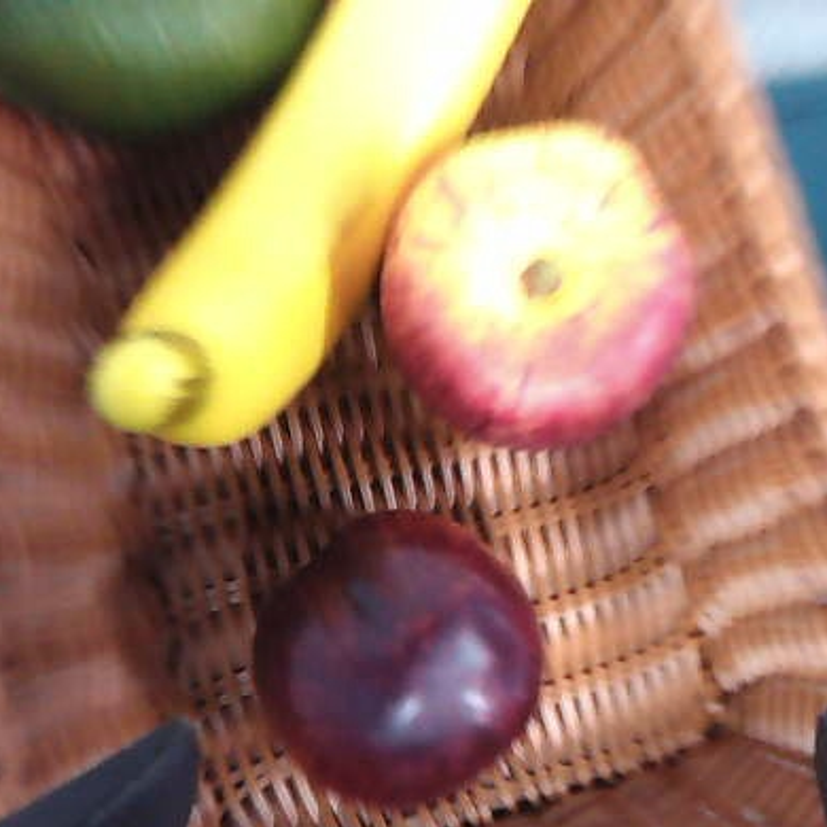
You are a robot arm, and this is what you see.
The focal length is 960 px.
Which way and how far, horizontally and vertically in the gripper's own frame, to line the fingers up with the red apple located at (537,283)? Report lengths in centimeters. You'd move 0.5cm to the right and 4.6cm up.
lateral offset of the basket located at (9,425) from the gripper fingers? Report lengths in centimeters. My estimate is 10.4cm to the left.
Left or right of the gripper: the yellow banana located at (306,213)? Confirmed: left.
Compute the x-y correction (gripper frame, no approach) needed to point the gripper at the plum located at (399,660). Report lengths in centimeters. The gripper should go 2.2cm to the left and 2.0cm down.
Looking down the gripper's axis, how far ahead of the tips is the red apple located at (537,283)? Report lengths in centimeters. Still 9.5cm.
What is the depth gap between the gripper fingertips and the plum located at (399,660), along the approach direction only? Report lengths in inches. Approx. 2.3in.
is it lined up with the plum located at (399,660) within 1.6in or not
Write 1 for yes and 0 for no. 1
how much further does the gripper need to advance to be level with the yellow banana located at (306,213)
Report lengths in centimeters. Around 11.0cm forward.
